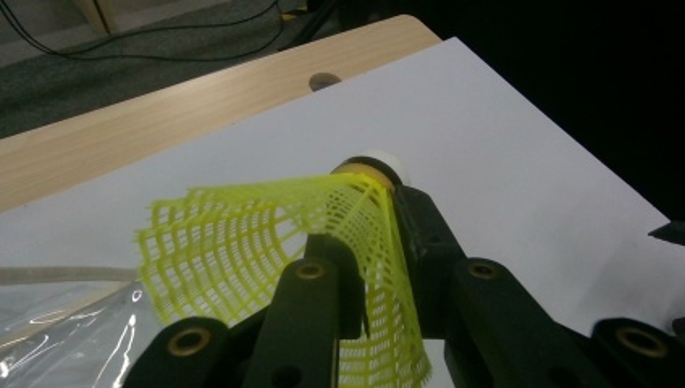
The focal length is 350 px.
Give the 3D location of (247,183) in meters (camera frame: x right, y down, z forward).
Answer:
(-0.098, -0.011, 0.360)

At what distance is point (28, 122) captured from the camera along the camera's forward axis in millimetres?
1074

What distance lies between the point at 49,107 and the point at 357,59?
3.696 ft

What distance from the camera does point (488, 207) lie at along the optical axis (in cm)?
41.1

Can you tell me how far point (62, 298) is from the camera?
0.909ft

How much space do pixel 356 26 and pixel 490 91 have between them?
1.203 meters

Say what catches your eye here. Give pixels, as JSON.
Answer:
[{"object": "yellow plastic-mesh shuttlecock", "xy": [362, 222]}]

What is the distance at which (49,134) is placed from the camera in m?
0.367

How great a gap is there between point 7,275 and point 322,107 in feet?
1.081

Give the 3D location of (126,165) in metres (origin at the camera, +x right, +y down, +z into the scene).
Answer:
(-0.215, -0.028, 0.346)

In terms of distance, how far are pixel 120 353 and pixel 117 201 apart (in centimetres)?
13.7

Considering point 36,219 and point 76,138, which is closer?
point 36,219

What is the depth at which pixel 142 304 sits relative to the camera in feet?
0.943

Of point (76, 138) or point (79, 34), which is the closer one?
point (76, 138)

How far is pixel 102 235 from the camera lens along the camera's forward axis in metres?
0.309

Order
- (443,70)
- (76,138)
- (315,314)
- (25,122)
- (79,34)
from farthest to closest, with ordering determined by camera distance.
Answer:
(79,34) → (25,122) → (443,70) → (76,138) → (315,314)

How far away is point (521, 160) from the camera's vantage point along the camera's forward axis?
1.512 ft

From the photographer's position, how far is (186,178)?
35.2 centimetres
